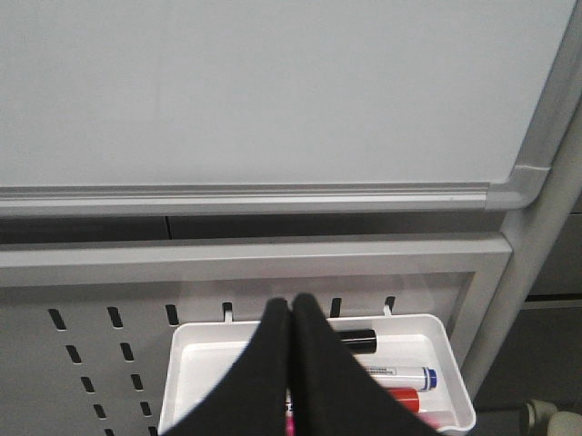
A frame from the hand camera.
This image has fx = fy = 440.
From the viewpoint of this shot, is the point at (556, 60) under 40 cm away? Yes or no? Yes.
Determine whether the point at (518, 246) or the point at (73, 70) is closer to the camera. The point at (73, 70).
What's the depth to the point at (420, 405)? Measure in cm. 31.2 cm.
